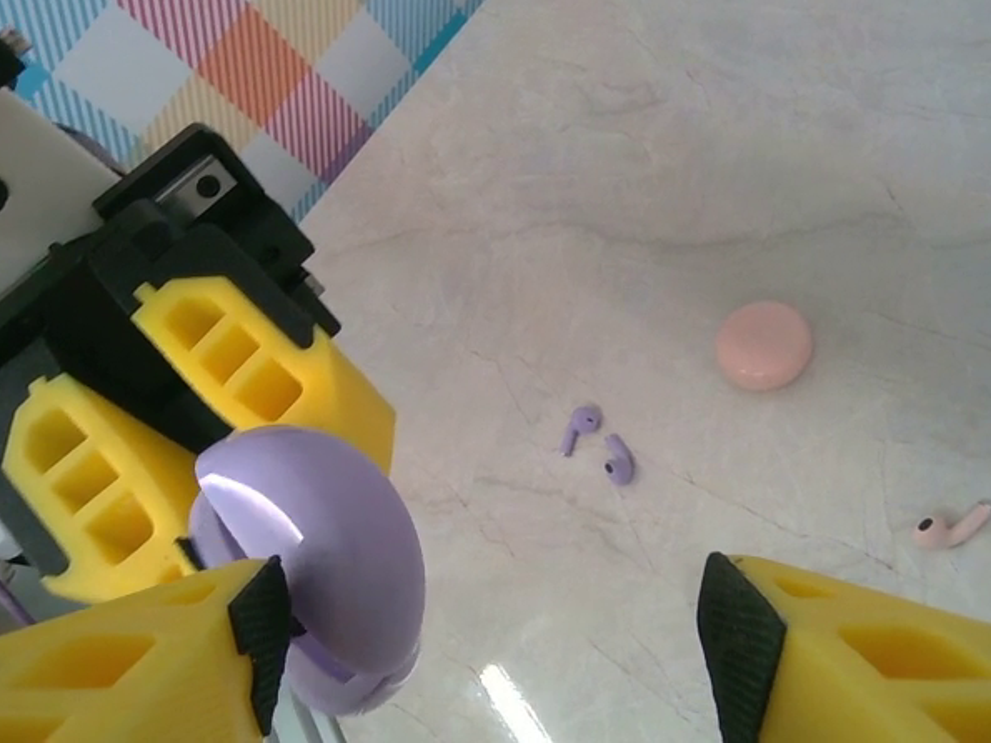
with the gripper stationary, does the purple stemmed earbud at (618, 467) need to move left to line up with it?
yes

Would the pink rounded glossy disc have to shift to the right or to the left to be centred horizontally in the shot?
left

Relative to where the pink rounded glossy disc is in the frame, is the purple stemmed earbud up or down?
down

Does a 13 cm forward stroke of the gripper leave the fingertips short of the purple stemmed earbud?
yes

